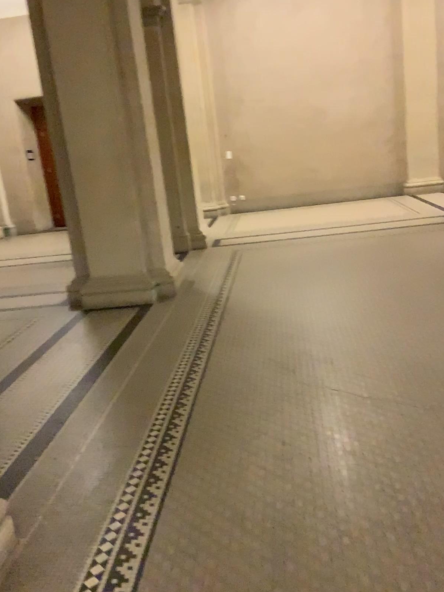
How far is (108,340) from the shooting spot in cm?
461

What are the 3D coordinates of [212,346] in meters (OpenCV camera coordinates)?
(-0.07, 0.36, 4.23)

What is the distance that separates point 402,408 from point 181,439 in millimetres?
1124

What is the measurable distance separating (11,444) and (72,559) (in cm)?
108

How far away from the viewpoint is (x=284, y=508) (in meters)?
2.31

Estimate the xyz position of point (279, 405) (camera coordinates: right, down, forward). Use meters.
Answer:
(0.31, 0.59, 3.21)

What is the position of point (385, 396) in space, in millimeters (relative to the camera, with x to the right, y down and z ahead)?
(868, 536, 3143)

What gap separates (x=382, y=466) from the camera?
8.20ft

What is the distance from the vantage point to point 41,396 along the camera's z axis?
12.1 ft

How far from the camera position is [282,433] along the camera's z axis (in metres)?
2.90

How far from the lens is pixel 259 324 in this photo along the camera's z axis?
459cm

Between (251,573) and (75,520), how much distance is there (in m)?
0.80

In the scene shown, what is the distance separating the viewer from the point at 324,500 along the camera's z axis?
2.32 m

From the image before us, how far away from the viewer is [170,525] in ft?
7.56

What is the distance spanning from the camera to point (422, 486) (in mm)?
2337

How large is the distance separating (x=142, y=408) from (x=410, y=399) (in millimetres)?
1466
